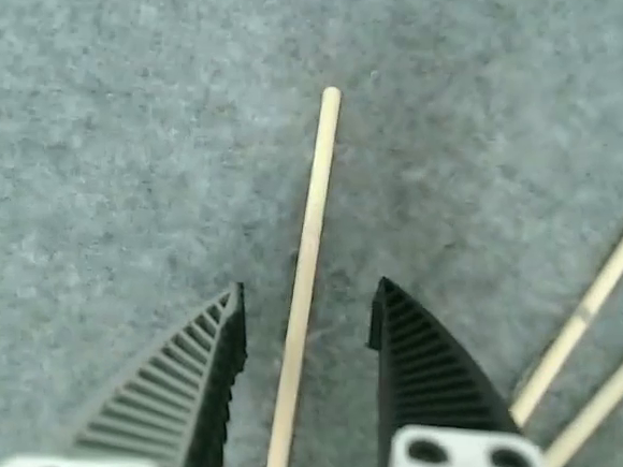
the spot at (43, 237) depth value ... 13.6 cm.
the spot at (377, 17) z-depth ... 16.7 cm.
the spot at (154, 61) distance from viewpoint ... 14.8 cm.
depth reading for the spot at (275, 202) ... 15.2 cm.
